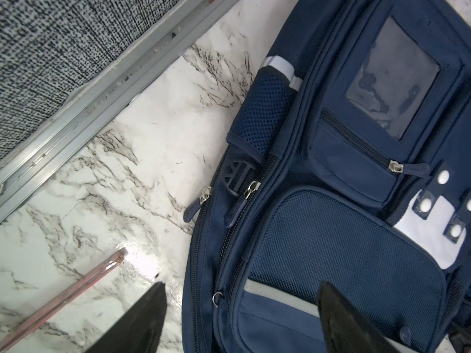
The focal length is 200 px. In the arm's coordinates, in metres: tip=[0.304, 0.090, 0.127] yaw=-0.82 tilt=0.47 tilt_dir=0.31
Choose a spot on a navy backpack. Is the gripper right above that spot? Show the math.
Navy backpack: at (348, 198)
Spot straight below the gripper: (215, 230)
Error right in the picture: about 0.126 m
Error up in the picture: about 0.026 m
Picture right, in the arm's axes = (cos(yaw), sin(yaw)) = (cos(-0.82), sin(-0.82)) = (0.682, -0.731)
Picture up, in the arm's axes = (-sin(yaw), cos(yaw)) = (0.731, 0.682)
Move = error right * picture right + error up * picture up = 0.126 * (0.682, -0.731) + 0.026 * (0.731, 0.682) = (0.105, -0.074) m
Target = tip + move = (0.304, 0.090) + (0.105, -0.074) = (0.409, 0.016) m
Distance to move = sqrt(0.105^2 + (-0.074)^2) = 0.128 m
Lined up (within 0.02 m)? 0.128 >= 0.02, so no
